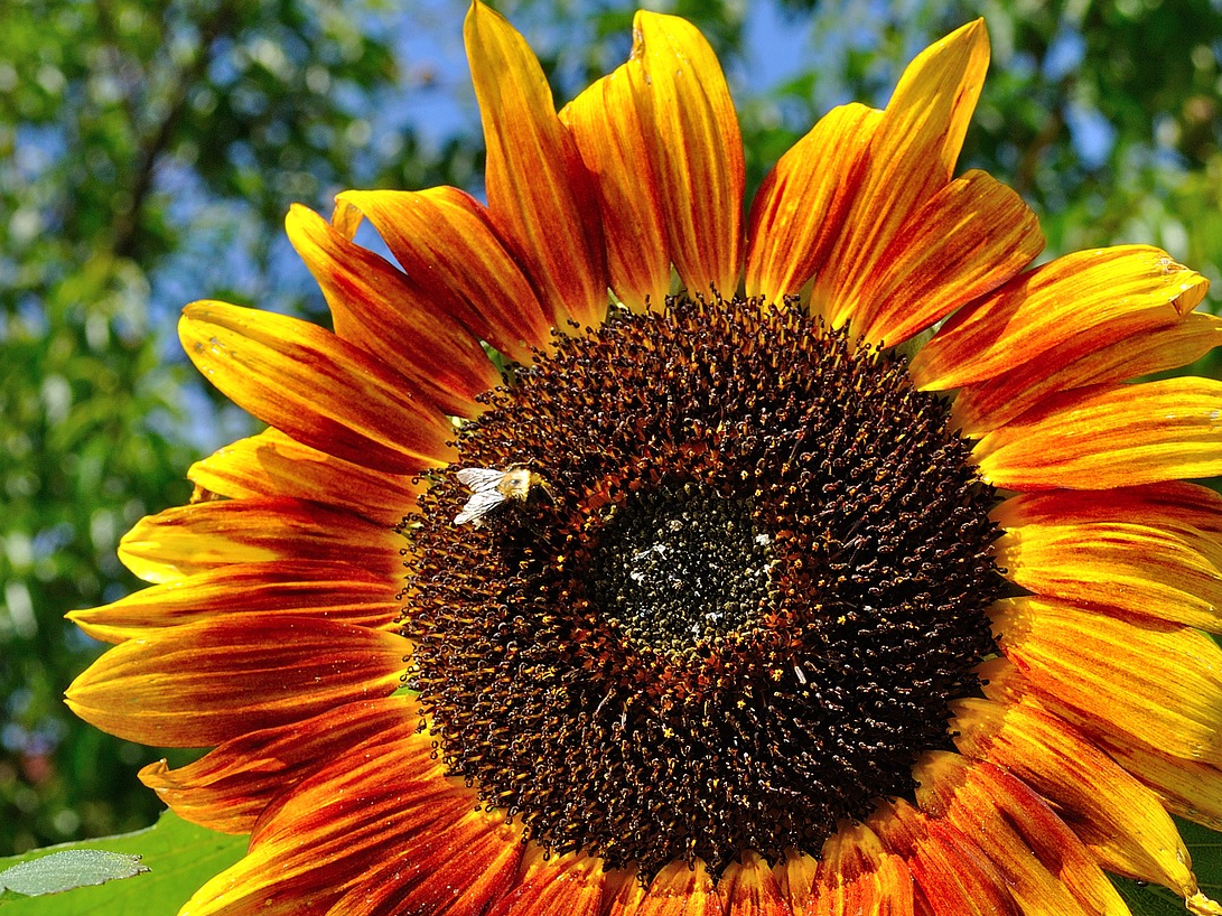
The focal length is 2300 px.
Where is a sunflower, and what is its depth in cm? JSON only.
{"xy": [697, 606], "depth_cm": 31.8}
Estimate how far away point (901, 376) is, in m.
0.307
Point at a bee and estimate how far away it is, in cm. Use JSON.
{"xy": [497, 489], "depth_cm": 31.1}
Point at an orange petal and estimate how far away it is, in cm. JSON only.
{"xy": [232, 679], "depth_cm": 30.5}
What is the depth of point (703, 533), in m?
0.316
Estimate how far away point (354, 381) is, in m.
0.316
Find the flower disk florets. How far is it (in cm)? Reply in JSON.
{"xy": [700, 589], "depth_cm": 31.7}
